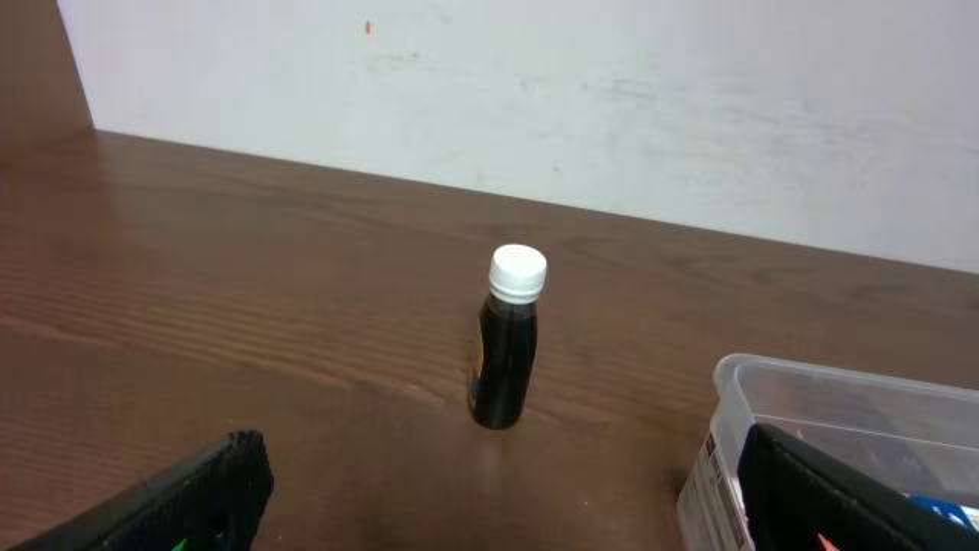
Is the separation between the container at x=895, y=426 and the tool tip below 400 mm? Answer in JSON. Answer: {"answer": true}
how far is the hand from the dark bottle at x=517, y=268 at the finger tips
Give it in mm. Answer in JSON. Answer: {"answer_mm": 169}
